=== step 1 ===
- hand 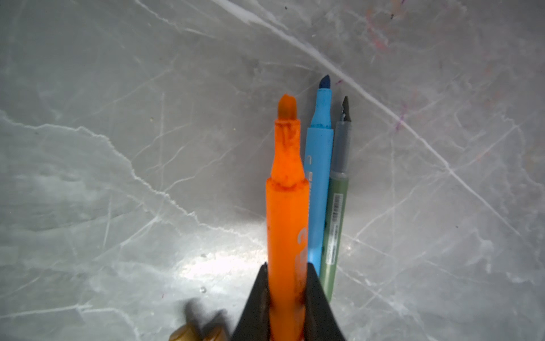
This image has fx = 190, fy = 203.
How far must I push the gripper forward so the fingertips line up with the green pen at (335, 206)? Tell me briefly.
Roughly 1.0 in.
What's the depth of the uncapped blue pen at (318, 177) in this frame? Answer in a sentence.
The camera is 4.1 in from the uncapped blue pen at (318, 177).
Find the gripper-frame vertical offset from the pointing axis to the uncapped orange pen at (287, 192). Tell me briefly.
Roughly 2.1 in up.
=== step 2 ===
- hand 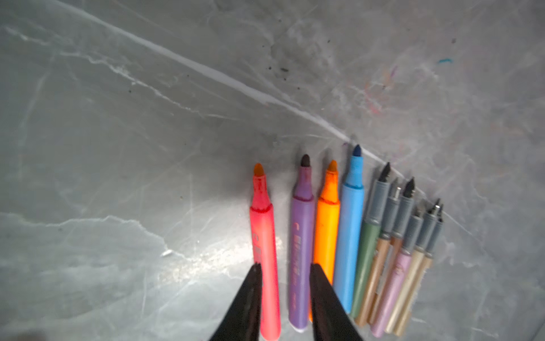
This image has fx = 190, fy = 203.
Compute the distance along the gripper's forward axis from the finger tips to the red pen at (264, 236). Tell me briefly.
Approx. 1.0 in.
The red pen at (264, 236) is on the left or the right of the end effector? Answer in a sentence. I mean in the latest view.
That's left.
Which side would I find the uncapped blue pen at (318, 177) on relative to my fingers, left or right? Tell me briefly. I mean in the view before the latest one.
Hmm, right.
